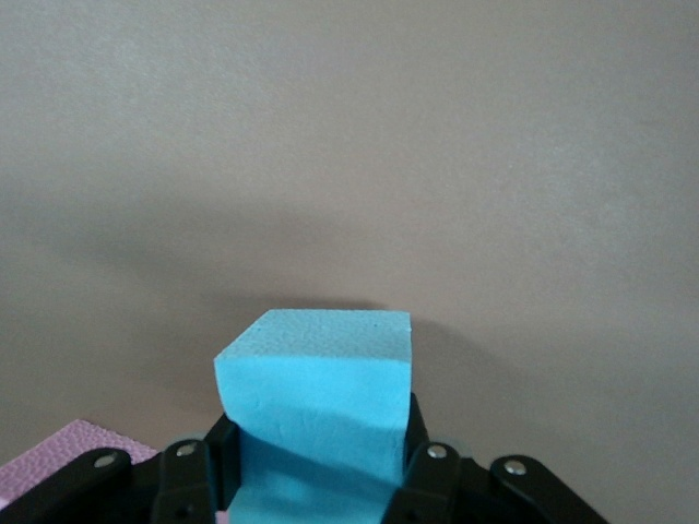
Query: Estimate how far from the lens the light blue block seen at (317, 409) is.
(a) 20.5 cm
(b) 33.8 cm
(c) 55.7 cm
(d) 12.4 cm
Result: (d) 12.4 cm
Query: Estimate how far from the lens the spot at pixel (146, 260) is.
(a) 2.7 cm
(b) 10.6 cm
(c) 5.4 cm
(d) 20.8 cm
Result: (d) 20.8 cm
Query: Estimate how far from the lens the spot at pixel (655, 432) is.
(a) 19.5 cm
(b) 64.4 cm
(c) 117.1 cm
(d) 35.4 cm
Result: (a) 19.5 cm
Query: Estimate how far from the lens the spot at pixel (18, 503) is.
(a) 9.2 cm
(b) 15.6 cm
Result: (a) 9.2 cm
Query: Estimate how far from the lens the spot at pixel (153, 195) is.
(a) 12.4 cm
(b) 20.3 cm
Result: (b) 20.3 cm
Query: Estimate how far from the lens the spot at pixel (322, 217) is.
(a) 19.7 cm
(b) 4.3 cm
(c) 2.0 cm
(d) 9.2 cm
Result: (a) 19.7 cm
Query: the camera and the spot at pixel (371, 155) more than 40 cm apart?
(a) No
(b) Yes
Result: (a) No
